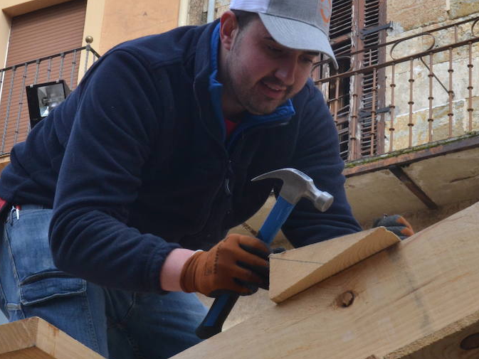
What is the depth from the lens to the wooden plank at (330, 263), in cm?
251.8
